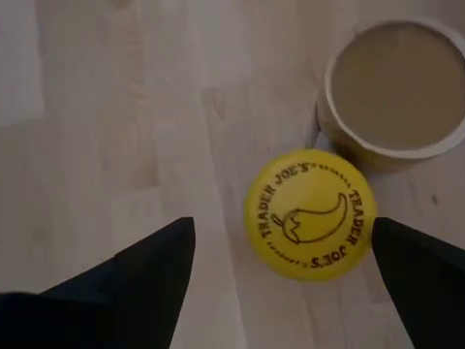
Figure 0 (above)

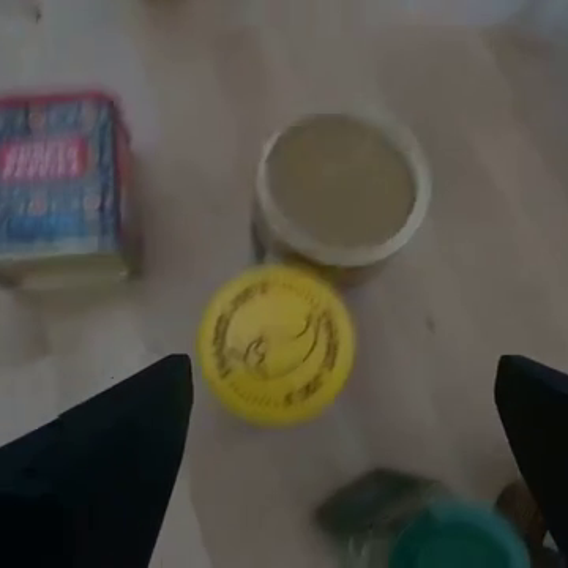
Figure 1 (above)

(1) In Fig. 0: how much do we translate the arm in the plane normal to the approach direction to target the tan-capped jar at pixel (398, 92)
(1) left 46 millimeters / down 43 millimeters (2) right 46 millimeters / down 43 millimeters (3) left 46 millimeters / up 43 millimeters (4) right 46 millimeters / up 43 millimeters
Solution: 4
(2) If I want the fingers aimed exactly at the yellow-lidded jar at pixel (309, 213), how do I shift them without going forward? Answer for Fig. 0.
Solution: right 9 millimeters / up 3 millimeters
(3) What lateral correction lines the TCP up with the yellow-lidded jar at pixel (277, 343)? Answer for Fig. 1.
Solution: left 16 millimeters
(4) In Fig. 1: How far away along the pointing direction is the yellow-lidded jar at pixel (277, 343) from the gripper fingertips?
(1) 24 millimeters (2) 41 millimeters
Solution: 2
